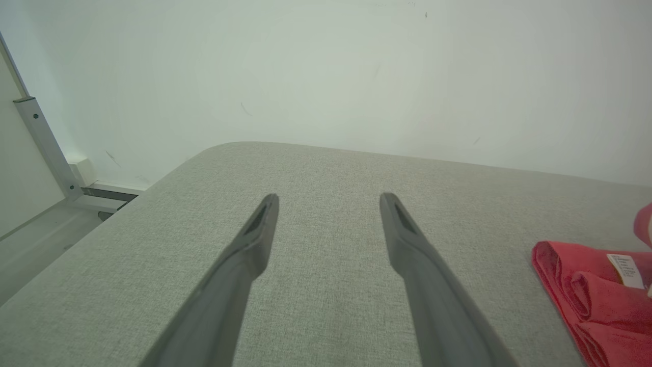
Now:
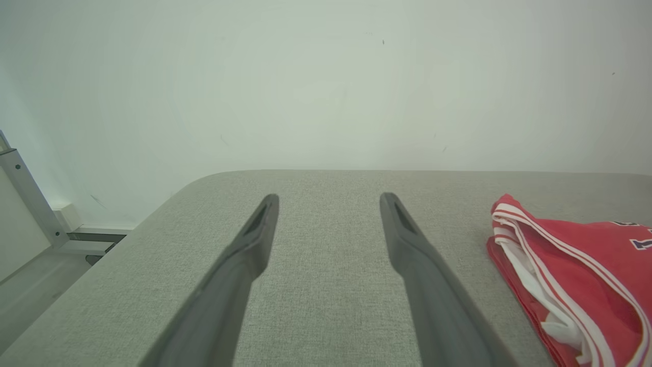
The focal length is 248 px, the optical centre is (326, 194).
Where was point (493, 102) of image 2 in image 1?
[539, 95]
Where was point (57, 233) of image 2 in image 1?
[71, 187]
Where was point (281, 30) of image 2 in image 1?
out of view
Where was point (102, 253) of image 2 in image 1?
[113, 210]
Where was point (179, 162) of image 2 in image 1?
[195, 127]
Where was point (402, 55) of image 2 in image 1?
[447, 32]
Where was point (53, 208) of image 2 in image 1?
[69, 161]
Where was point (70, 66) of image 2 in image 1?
[91, 13]
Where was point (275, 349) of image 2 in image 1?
[286, 340]
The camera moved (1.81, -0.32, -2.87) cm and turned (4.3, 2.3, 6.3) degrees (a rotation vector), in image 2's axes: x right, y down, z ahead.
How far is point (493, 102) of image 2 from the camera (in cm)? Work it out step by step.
Same point in image 1: (539, 95)
Lens distortion: too large to triangulate
Depth by eye ≈ 59.1 cm
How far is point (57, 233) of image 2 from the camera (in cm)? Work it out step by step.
Same point in image 1: (71, 187)
Lens distortion: too large to triangulate
Depth by eye ≈ 75.3 cm
